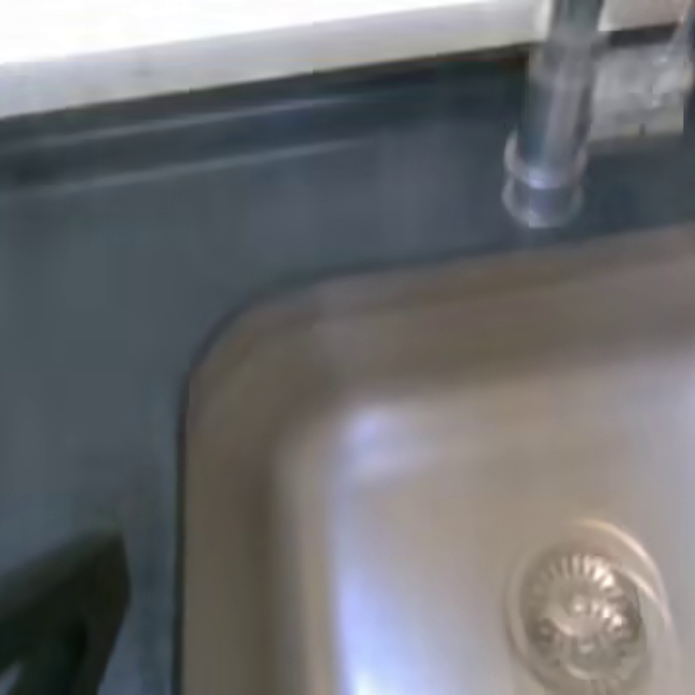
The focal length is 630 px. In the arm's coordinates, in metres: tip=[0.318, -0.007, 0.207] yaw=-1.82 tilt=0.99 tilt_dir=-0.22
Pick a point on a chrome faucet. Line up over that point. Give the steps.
Chrome faucet: pixel (549, 116)
Where the gripper would land: (456, 644)
Gap right in the picture ≈ 0.050 m
Gap up in the picture ≈ 0.251 m
Picture right, in the arm's axes = (cos(yaw), sin(yaw)) = (cos(-1.82), sin(-1.82)) = (-0.247, -0.969)
Picture up, in the arm's axes = (-sin(yaw), cos(yaw)) = (0.969, -0.247)
Move = gap right × picture right + gap up × picture up = 0.050 × (-0.247, -0.969) + 0.251 × (0.969, -0.247) = (0.231, -0.110) m
Target = tip + move = (0.318, -0.007) + (0.231, -0.110) = (0.549, -0.117) m
Distance to move = √(0.231² + (-0.110)²) = 0.256 m
Already lined up (within 0.02 m)? 0.256 ≥ 0.02, so no
